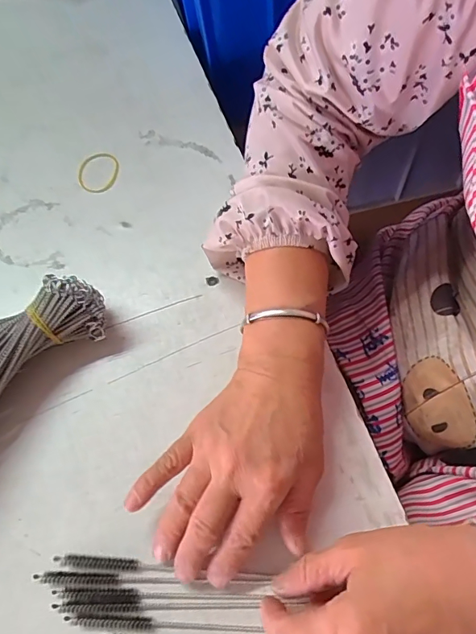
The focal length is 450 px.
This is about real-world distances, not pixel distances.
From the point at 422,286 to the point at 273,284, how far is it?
5.96 inches

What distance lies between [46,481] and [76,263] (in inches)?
6.87

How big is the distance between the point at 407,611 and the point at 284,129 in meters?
0.282

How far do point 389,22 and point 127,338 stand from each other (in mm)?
265

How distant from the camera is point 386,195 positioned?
0.767m

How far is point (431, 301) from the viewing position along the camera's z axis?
35.9cm

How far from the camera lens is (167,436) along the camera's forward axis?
324mm

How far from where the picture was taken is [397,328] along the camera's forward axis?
1.208ft

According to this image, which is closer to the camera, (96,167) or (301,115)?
(301,115)

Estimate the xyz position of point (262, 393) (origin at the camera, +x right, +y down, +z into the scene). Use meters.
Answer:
(0.016, 0.048, 0.275)

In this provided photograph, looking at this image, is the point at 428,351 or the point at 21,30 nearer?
the point at 428,351

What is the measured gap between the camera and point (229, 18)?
19.67 inches

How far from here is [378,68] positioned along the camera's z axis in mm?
258

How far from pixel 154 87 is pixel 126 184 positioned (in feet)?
0.417

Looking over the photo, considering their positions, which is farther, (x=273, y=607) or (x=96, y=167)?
(x=96, y=167)

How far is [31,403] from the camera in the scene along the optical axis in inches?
13.54

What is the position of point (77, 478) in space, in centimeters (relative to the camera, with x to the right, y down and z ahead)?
(-11.2, 11.4, 31.6)

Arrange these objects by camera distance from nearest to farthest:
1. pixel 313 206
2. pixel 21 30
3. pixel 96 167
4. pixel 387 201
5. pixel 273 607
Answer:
1. pixel 273 607
2. pixel 313 206
3. pixel 96 167
4. pixel 21 30
5. pixel 387 201

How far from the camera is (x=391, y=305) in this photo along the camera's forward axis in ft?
1.235

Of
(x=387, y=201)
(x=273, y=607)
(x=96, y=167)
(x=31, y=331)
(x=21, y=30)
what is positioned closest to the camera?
(x=273, y=607)

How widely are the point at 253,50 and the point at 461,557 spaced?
564 mm

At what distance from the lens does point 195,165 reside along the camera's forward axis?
43.1 cm

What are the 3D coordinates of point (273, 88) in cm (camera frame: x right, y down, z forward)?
(2.4, -14.9, 30.4)
